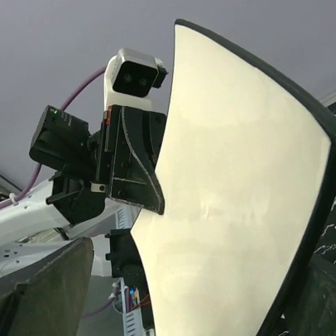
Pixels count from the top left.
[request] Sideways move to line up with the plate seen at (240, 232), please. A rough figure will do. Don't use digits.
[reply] right: three centimetres
